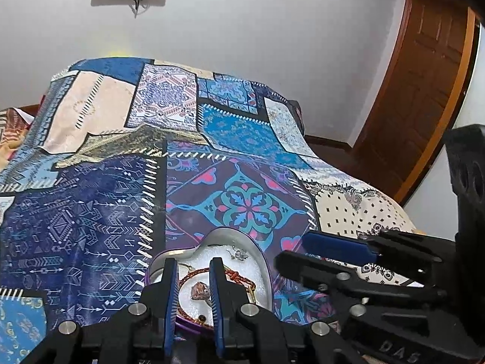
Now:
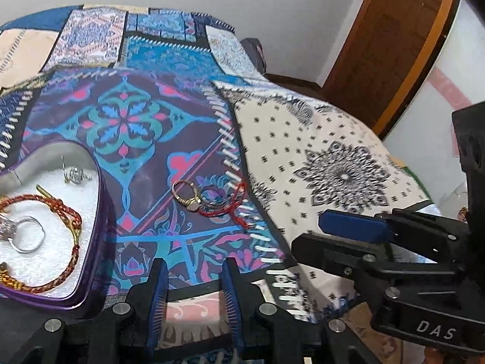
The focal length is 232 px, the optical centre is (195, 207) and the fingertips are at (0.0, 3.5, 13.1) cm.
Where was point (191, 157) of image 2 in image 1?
[294, 240]
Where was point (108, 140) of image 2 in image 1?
[240, 223]
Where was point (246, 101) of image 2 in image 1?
[320, 193]
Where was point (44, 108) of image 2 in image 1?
[179, 185]
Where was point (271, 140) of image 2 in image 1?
[336, 226]
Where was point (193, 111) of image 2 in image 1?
[292, 204]
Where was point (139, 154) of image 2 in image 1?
[264, 238]
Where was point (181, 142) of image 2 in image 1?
[288, 229]
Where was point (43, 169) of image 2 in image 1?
[205, 245]
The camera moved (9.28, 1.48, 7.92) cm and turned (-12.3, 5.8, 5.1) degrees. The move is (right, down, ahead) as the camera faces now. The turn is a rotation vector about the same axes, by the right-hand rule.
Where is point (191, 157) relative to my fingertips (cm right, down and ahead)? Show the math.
Match in image 1: (294, 240)
Lens distortion: too large to triangulate
Depth ≈ 18.2 cm
Right of the camera = (x − centre x) × depth / focal length = (191 − 195) × 18.2 / 232 = -0.3 cm
Down from the camera = (y − centre y) × depth / focal length = (157 − 207) × 18.2 / 232 = -3.9 cm
Offset = (right, down, depth) − fingertips = (-0.3, -3.9, 18.2) − (0.0, 3.5, 13.1) = (-0.3, -7.4, 5.1) cm
Is that point where the fingertips would close? no
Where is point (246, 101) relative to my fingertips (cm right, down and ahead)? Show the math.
Match in image 1: (320, 193)
Lens distortion: too large to triangulate
Depth ≈ 23.0 cm
Right of the camera ≈ 5.5 cm
Down from the camera ≈ -11.6 cm
Offset = (right, down, depth) − fingertips = (5.5, -11.6, 23.0) − (0.0, 3.5, 13.1) = (5.5, -15.1, 9.9) cm
Is that point where the fingertips would close? no
